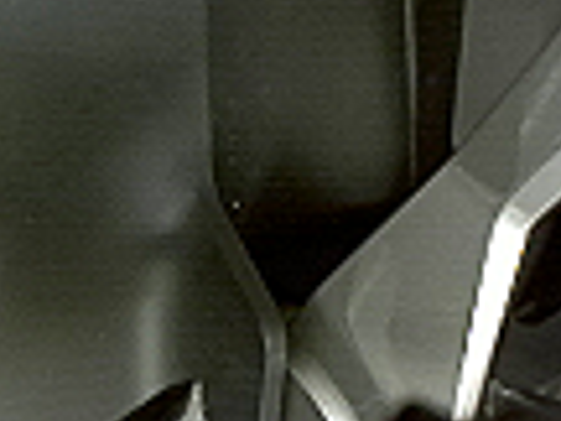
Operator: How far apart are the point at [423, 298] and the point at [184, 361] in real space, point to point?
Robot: 98 mm
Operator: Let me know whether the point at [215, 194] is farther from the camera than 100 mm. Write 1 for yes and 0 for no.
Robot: 1
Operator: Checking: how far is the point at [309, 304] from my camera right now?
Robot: 190 mm
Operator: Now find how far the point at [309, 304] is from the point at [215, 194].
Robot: 60 mm
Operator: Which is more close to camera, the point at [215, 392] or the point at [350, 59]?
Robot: the point at [215, 392]
